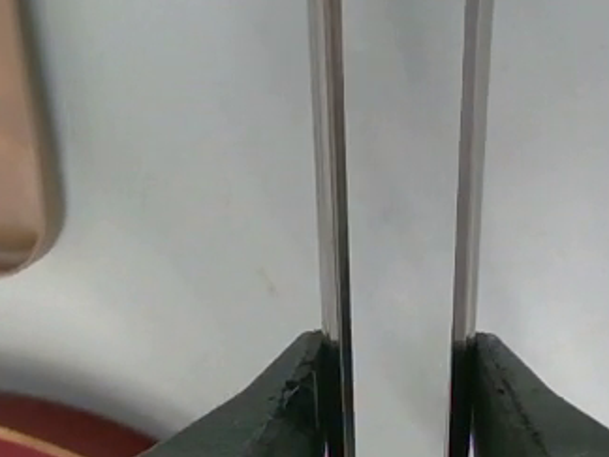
[request] What's the spatial distance between point (121, 237) and point (371, 378)?
(A) 4.6 cm
(B) 8.5 cm
(C) 2.4 cm
(D) 15.9 cm
[reply] (B)
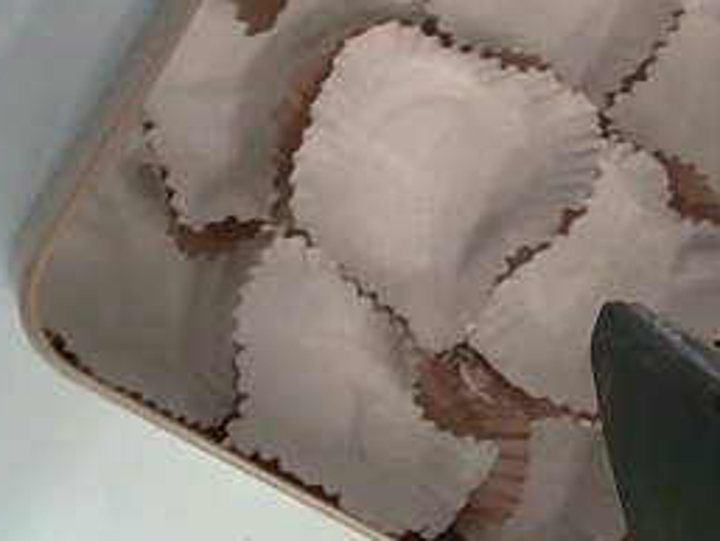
[request] What's the spatial distance between point (402, 149) and point (668, 169)?
(A) 32.5 cm
(B) 3.6 cm
(C) 15.6 cm
(D) 7.5 cm
[reply] (D)
